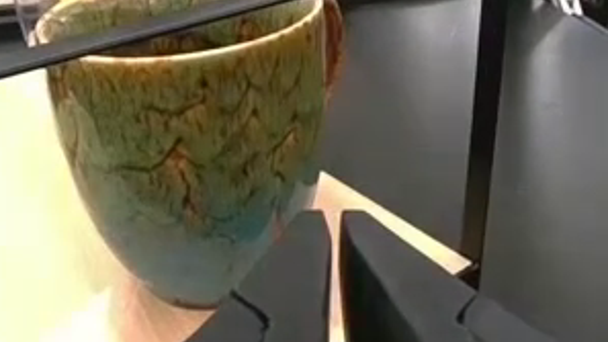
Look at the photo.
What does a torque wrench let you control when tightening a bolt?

How much turning force is applied.

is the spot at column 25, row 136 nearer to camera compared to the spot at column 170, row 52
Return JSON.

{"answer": false}

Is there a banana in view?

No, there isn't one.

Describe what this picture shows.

A glazed mug, mottled green and brown above and bluish below, stands on a pale surface. Dark gripper fingers reach in from the bottom of the view, and there are dark grey panels on the right. A dark bar cuts across the top left, in front of the mug.

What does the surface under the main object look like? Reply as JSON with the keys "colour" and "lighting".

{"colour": "pale cream or light tan", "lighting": "very bright on the left side"}

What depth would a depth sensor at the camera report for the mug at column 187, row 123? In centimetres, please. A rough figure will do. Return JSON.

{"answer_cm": 20}

